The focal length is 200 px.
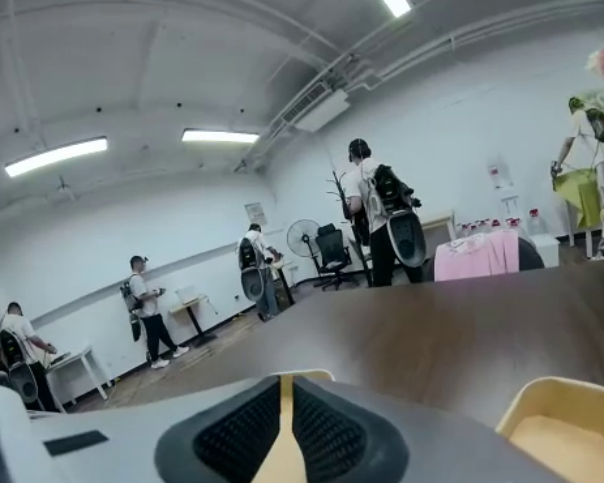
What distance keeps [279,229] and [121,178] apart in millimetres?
3250

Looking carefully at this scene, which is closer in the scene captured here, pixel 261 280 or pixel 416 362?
pixel 416 362

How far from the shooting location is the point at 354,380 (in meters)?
0.22

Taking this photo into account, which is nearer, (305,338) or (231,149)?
(305,338)

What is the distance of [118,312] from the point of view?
85.06 inches

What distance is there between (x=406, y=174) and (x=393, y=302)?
2.94 m

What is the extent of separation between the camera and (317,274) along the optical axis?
4.25 metres

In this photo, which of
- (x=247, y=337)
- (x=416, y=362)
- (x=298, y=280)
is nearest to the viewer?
(x=416, y=362)

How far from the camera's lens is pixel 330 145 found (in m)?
3.50

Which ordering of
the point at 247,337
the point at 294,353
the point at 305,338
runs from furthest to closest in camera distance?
the point at 247,337
the point at 305,338
the point at 294,353

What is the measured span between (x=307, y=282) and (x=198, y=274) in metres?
2.29

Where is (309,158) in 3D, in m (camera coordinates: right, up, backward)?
(0.164, 1.636, -3.853)

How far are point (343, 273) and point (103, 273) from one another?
4.04 metres

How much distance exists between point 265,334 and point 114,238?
11.056 ft

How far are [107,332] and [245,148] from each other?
13.435ft

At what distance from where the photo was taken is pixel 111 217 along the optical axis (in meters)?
2.37

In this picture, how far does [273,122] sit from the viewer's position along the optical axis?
9.621ft

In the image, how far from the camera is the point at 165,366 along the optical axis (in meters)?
2.08

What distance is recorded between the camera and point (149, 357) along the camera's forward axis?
2221 millimetres

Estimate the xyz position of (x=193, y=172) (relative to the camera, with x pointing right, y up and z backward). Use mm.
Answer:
(-2041, 1383, -3477)

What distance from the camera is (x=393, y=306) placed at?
40.9cm

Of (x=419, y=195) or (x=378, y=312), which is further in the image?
(x=419, y=195)

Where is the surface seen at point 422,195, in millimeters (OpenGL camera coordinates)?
(1736, 717, -2691)
